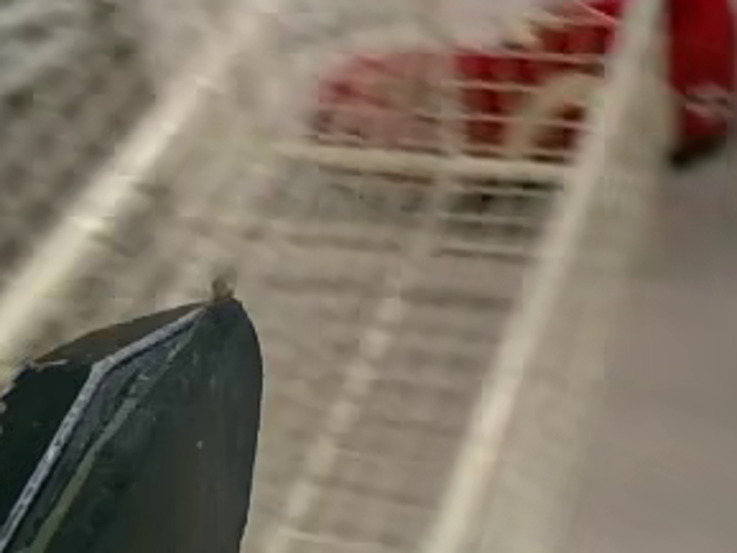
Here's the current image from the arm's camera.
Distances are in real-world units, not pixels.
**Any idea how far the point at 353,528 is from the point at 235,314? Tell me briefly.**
About 0.177 m, straight-line.

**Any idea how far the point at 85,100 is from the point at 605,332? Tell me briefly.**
About 0.163 m, straight-line.

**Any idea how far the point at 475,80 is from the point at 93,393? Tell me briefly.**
About 0.287 m, straight-line.

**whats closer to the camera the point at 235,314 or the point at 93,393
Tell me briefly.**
It's the point at 93,393.

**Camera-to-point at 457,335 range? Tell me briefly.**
It's about 0.308 m away.

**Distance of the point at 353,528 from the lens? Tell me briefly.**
0.262 m, roughly.

